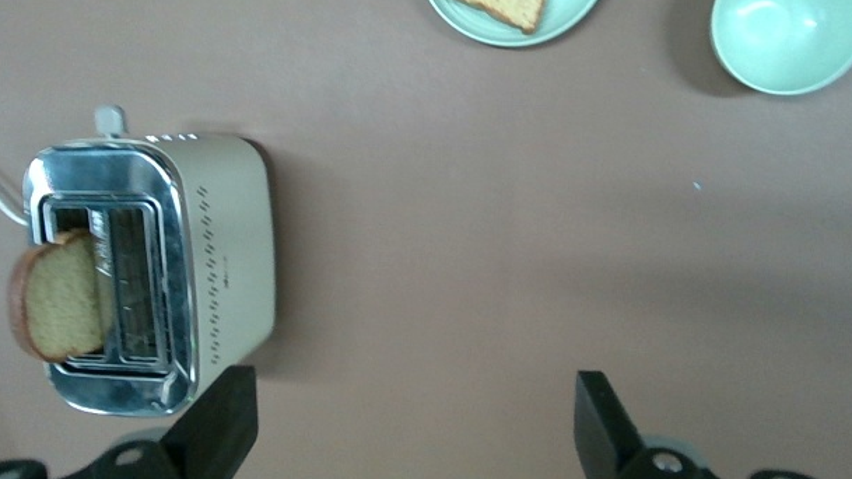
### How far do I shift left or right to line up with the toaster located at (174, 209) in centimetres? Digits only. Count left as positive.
+22.6

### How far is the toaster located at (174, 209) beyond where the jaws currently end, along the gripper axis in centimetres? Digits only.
29.9

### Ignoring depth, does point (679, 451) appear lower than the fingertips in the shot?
yes

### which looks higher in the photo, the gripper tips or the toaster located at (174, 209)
the toaster located at (174, 209)

